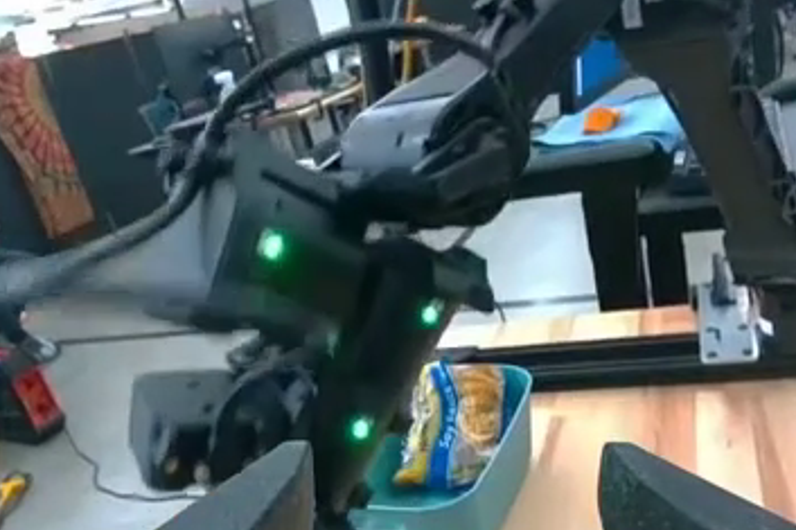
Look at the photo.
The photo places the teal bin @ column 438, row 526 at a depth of 51 cm.
